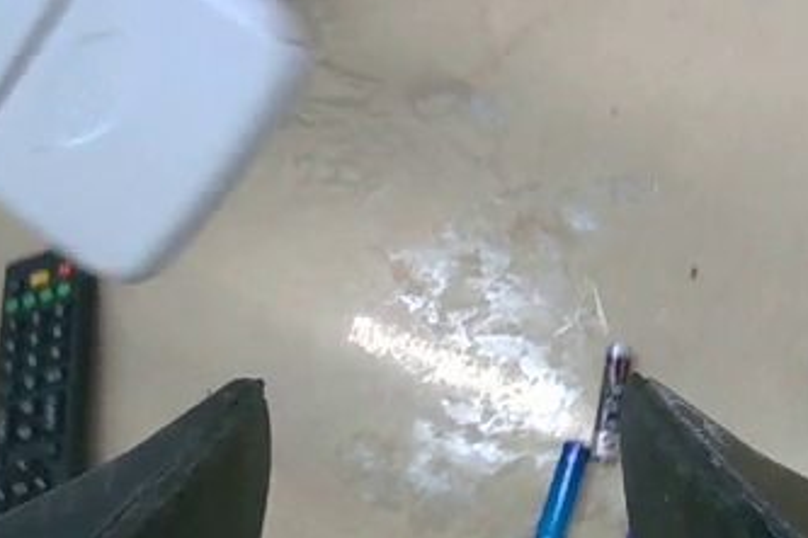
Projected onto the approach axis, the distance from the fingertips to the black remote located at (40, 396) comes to 6 in.
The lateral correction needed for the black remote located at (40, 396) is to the left.
